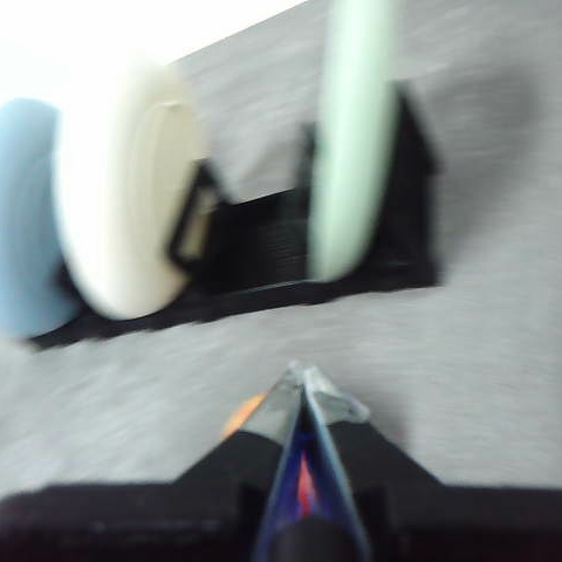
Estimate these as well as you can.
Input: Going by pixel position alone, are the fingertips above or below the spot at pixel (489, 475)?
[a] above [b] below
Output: a
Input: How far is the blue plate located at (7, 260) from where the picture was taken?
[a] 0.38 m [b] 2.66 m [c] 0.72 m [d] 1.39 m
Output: a
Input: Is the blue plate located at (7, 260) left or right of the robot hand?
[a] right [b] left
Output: b
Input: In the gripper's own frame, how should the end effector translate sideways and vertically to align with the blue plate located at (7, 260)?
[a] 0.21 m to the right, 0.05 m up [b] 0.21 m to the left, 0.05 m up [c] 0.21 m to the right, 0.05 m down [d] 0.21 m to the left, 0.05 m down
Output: d
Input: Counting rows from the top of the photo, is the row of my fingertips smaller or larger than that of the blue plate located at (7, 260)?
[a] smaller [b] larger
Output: b
